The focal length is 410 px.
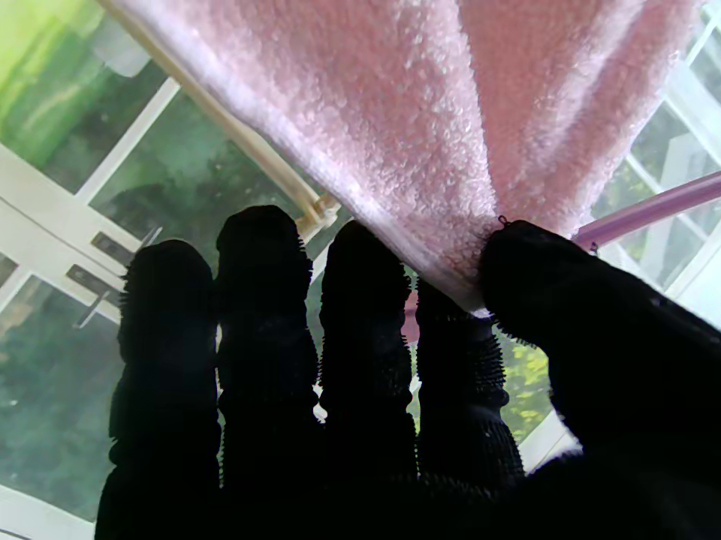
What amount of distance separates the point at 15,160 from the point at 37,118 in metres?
0.044

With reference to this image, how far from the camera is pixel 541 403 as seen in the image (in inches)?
21.41

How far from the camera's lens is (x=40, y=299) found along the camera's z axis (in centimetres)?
42.1

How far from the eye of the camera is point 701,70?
0.490 meters

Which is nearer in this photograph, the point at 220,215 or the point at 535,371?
the point at 220,215

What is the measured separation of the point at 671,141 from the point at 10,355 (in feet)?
2.607

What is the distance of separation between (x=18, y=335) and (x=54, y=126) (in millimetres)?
209

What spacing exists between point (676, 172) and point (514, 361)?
326 millimetres

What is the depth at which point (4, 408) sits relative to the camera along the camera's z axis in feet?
1.424

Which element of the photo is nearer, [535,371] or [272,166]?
[272,166]

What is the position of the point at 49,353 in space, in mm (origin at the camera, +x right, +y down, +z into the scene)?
(-316, 86, 435)

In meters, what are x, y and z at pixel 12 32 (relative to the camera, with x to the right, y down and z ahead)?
(-0.302, -0.207, 0.370)

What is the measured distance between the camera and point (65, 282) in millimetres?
423

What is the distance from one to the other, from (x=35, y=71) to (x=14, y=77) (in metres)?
0.018

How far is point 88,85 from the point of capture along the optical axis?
15.31 inches

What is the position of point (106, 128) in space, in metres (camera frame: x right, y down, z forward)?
(-0.238, -0.133, 0.400)

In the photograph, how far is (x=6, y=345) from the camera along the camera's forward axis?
0.423 m

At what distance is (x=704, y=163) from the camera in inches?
20.25

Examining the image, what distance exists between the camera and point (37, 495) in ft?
1.497

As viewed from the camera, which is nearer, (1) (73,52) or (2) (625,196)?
(1) (73,52)

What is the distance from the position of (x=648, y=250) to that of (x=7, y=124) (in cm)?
72.1
